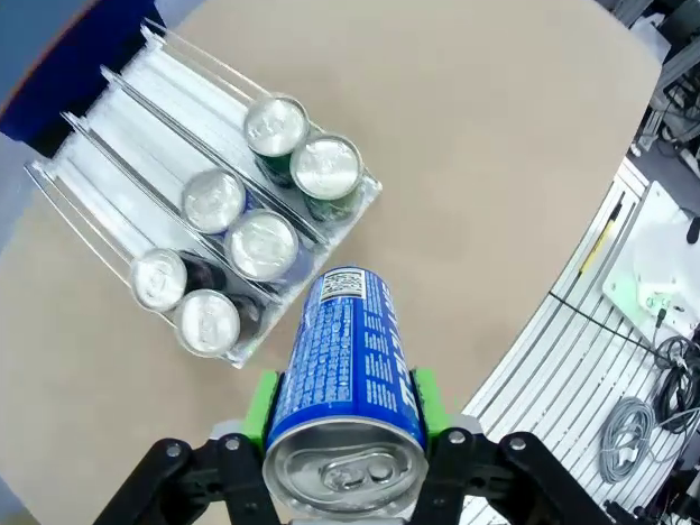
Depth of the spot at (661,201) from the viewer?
572 millimeters
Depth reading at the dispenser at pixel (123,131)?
434 millimeters
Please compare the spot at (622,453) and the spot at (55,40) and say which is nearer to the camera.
The spot at (55,40)
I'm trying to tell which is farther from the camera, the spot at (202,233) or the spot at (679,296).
The spot at (679,296)
